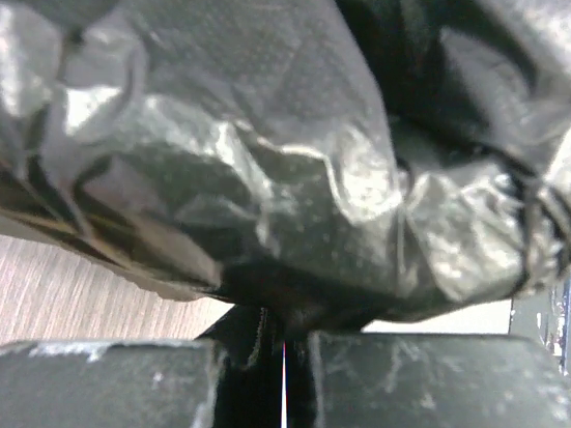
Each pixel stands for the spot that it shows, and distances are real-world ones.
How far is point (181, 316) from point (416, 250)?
317 mm

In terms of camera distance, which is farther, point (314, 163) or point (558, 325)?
point (558, 325)

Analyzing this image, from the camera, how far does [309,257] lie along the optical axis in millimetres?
68

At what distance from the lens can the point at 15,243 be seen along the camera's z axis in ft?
1.129

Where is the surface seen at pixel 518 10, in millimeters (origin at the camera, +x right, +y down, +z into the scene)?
(43, -37, 74)

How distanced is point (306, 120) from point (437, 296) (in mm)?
38

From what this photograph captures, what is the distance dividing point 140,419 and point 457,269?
5.7cm

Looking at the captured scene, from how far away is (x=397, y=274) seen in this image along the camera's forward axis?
2.68 inches

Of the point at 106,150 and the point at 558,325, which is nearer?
the point at 106,150

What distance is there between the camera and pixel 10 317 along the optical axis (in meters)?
0.332

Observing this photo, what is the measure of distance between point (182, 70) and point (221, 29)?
1.2cm

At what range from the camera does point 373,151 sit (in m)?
0.072

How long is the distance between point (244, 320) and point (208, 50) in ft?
0.183

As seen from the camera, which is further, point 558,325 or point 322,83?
point 558,325

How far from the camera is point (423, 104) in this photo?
0.084m

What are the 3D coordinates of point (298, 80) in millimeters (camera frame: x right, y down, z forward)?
(2, -25, 75)

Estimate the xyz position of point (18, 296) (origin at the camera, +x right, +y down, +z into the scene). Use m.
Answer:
(-0.222, 0.069, 0.336)

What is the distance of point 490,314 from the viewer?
39.8 cm

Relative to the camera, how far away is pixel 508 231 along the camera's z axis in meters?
0.072

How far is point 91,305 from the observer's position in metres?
0.344
